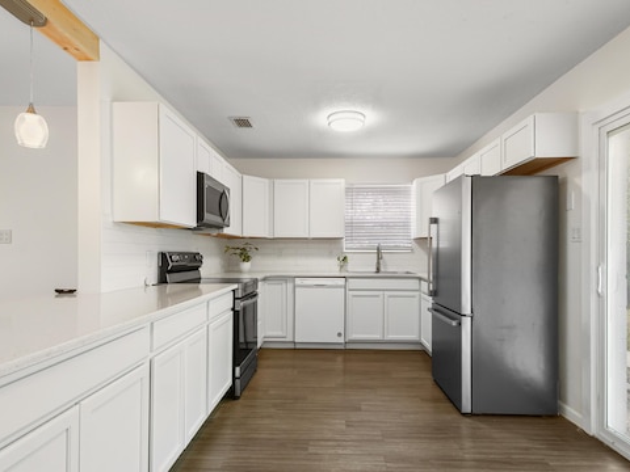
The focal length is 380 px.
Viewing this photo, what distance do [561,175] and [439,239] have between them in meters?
1.01

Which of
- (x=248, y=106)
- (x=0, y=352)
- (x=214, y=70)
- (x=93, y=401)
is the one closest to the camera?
(x=0, y=352)

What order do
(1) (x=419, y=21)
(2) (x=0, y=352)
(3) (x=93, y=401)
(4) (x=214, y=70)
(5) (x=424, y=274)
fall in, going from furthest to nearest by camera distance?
1. (5) (x=424, y=274)
2. (4) (x=214, y=70)
3. (1) (x=419, y=21)
4. (3) (x=93, y=401)
5. (2) (x=0, y=352)

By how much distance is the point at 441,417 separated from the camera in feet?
8.83

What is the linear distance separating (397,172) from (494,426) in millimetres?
3533

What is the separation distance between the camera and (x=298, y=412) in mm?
2778

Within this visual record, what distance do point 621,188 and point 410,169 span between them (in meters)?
3.13

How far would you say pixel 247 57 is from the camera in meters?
2.60

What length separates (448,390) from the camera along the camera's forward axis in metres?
3.00

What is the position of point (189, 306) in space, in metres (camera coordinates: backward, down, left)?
(-2.12, 0.39, 0.69)

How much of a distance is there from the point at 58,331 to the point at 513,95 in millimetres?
3448

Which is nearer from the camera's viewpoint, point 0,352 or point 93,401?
point 0,352

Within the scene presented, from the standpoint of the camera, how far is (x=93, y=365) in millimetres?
1277

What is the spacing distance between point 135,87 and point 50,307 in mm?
1788

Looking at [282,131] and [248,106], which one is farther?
[282,131]

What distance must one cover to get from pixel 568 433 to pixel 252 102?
344cm

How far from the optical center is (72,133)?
3569mm

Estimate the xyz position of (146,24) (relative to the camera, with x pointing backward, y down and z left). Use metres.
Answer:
(-2.24, -1.23, 0.97)

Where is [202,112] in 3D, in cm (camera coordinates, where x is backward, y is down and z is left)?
(-363, -117, 105)

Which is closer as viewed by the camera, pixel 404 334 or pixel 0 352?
pixel 0 352

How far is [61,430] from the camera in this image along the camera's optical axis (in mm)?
1114

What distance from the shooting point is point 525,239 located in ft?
8.87

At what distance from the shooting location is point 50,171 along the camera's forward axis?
3542mm
